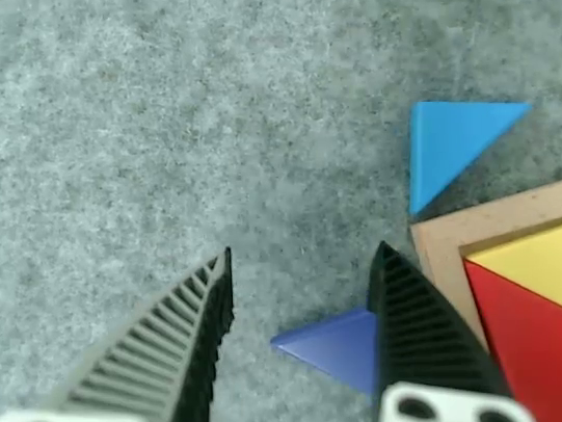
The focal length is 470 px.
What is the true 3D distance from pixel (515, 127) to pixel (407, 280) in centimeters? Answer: around 7.5 centimetres
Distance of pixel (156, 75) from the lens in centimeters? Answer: around 16.4 centimetres
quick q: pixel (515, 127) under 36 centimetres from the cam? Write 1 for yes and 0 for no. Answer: 1
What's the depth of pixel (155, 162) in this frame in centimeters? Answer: around 16.3 centimetres
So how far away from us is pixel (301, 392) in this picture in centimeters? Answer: around 15.6 centimetres
